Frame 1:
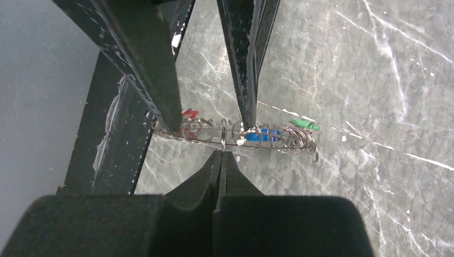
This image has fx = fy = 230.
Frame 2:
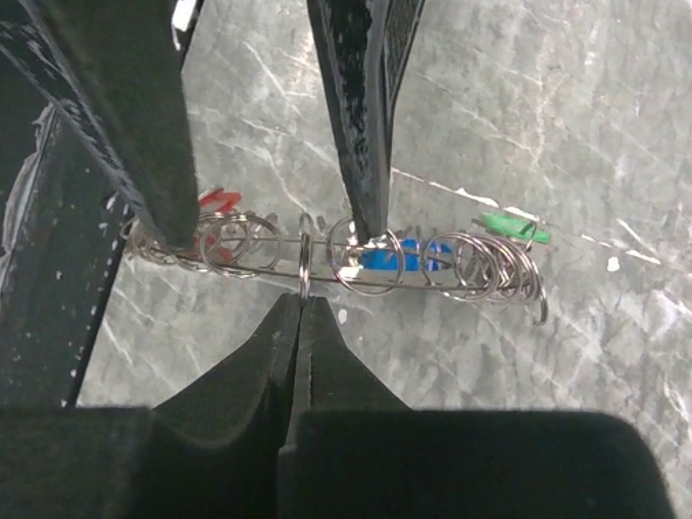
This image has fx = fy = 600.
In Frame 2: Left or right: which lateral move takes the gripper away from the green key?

left

